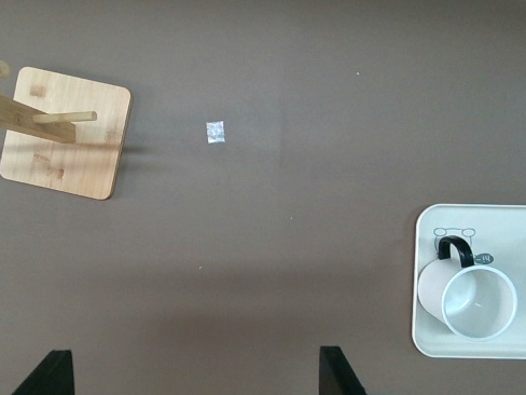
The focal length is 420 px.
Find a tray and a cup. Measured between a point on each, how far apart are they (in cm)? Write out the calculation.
Tray: at (517, 239), depth ≈ 59.1 cm
Cup: at (470, 297), depth ≈ 57.3 cm
Gap across the image ≈ 11.1 cm
Depth gap = 59.1 - 57.3 = 1.8 cm
Total distance = √(gap across the image² + depth gap²) = √(11.1² + 1.8²) = 11.2 cm
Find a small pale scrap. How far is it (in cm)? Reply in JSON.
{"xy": [216, 127], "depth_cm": 58.7}
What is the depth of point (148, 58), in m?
0.58
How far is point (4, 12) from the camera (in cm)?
58.2
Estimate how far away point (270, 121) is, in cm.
58.7
